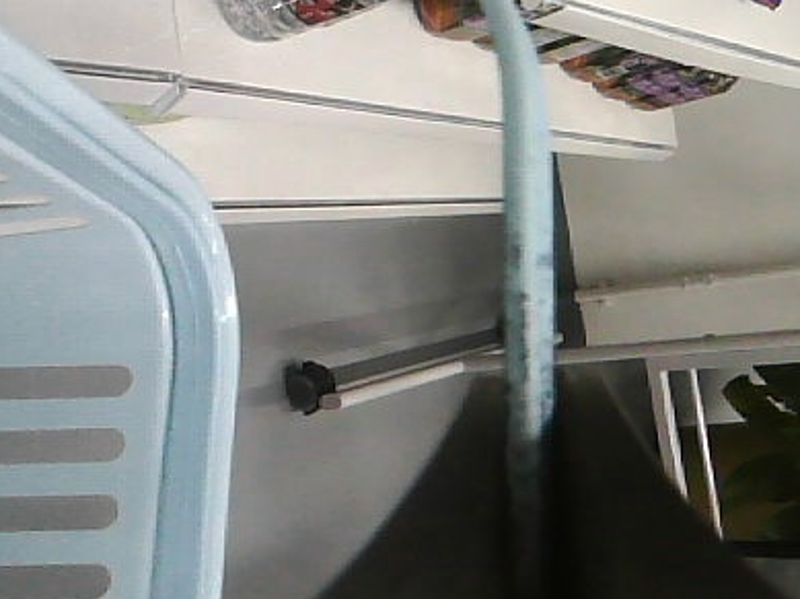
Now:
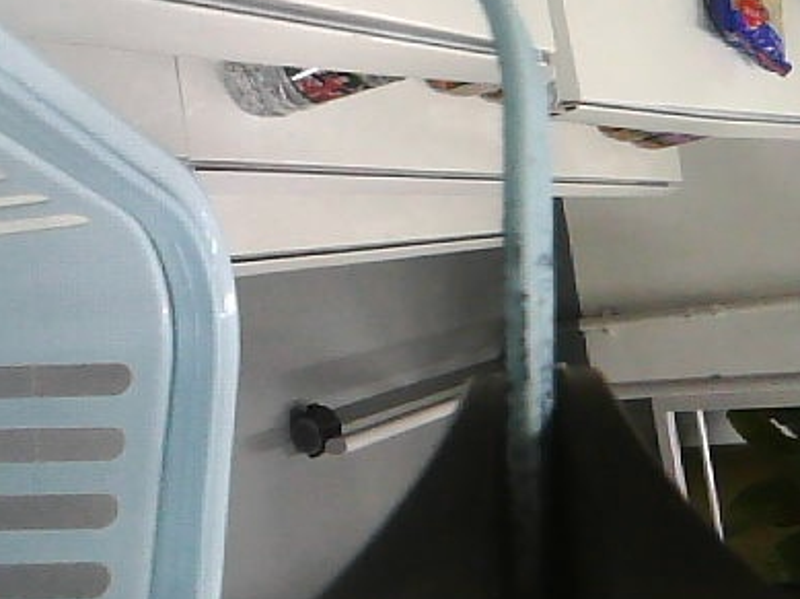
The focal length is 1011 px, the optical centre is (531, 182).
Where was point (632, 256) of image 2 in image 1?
[628, 227]
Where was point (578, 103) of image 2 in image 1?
[566, 3]
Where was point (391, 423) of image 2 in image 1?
[386, 382]
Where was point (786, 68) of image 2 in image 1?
[776, 2]
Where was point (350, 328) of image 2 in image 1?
[346, 290]
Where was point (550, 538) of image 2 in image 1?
on the gripper
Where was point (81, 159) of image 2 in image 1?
moved
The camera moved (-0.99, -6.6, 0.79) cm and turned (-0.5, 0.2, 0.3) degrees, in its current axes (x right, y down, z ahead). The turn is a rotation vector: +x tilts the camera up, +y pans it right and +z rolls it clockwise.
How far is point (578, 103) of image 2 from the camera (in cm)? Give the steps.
In image 1: (566, 3)
Lens distortion: small
With the camera's turn undone = (566, 3) rotated by (0.5, -0.2, -0.3) degrees = (562, -6)
Shift in y = -6 − 103 = -109 px
Pixels from centre = -6 − 182 = -188 px
Depth = (focal length × move down − pixels from centre × move ahead) ÷ shift = (1011 × (-6.6) − (-188) × 0.79) ÷ (-109) = (-6672.6 − (-148.52)) ÷ (-109) = -6524.08 ÷ (-109) = 59.9 cm
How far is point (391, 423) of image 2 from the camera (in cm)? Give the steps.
In image 1: (386, 382)
Lens distortion: small
With the camera's turn undone = (386, 382) rotated by (0.5, -0.2, -0.3) degrees = (384, 374)
Shift in y = 374 − 423 = -49 px
Pixels from centre = 374 − 182 = 192 px
Depth = (focal length × move down − pixels from centre × move ahead) ÷ shift = (1011 × (-6.6) − 192 × 0.79) ÷ (-49) = (-6672.6 − 151.68) ÷ (-49) = -6824.28 ÷ (-49) = 139.3 cm
